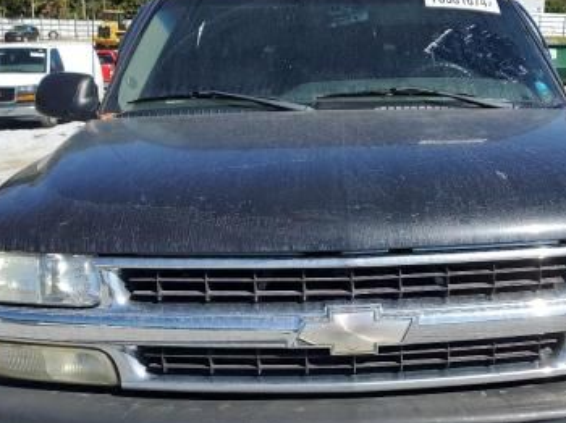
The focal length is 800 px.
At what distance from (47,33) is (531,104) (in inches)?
2602

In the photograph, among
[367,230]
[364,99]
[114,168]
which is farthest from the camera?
[364,99]

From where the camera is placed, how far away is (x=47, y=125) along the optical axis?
17.7 meters

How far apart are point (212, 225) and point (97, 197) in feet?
1.23

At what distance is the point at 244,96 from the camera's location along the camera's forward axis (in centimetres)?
313

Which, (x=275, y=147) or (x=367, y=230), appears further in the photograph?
(x=275, y=147)

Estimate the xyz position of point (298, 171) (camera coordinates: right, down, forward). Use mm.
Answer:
(43, -106, 2171)

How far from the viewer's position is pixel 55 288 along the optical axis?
205 cm

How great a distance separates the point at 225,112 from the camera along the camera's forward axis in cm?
303

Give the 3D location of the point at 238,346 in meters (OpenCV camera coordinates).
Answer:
(-0.11, 0.33, 1.94)

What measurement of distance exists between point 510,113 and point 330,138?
799 mm

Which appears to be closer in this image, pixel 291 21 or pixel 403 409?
pixel 403 409

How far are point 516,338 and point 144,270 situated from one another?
944mm

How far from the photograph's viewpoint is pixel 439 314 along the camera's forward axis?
1.90 metres

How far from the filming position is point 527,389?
197 cm

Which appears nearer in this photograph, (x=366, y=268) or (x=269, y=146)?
(x=366, y=268)

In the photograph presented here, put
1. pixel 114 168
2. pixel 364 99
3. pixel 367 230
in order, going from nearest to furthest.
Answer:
1. pixel 367 230
2. pixel 114 168
3. pixel 364 99

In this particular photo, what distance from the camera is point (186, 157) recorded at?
2388 millimetres

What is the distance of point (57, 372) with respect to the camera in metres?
2.08

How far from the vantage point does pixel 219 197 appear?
6.75 feet

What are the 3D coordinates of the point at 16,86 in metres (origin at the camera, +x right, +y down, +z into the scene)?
(-5.29, -2.48, 16.66)

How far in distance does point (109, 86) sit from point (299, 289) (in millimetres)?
1848

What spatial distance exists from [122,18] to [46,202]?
60608 mm
